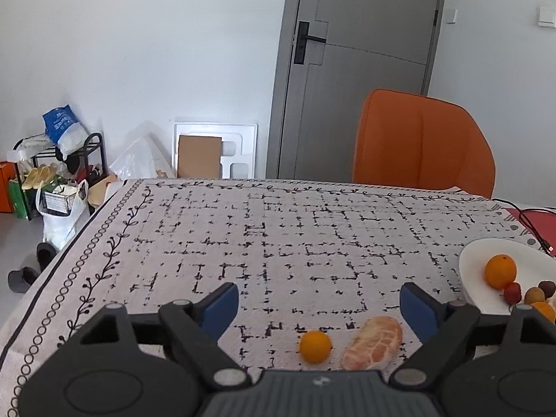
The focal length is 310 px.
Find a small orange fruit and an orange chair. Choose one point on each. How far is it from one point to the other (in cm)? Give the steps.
Small orange fruit: at (314, 346), depth ≈ 21.1 cm
Orange chair: at (423, 145), depth ≈ 81.8 cm
Offset across the image ≈ 41.2 cm
Depth offset = 81.8 - 21.1 = 60.7 cm
Total distance = √(offset across the image² + depth offset²) = √(41.2² + 60.7²) = 73.4 cm
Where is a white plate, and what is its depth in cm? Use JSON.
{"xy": [485, 252], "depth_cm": 33.4}
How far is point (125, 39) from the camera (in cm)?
120.5
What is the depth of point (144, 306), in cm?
22.6
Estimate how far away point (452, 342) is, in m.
0.072
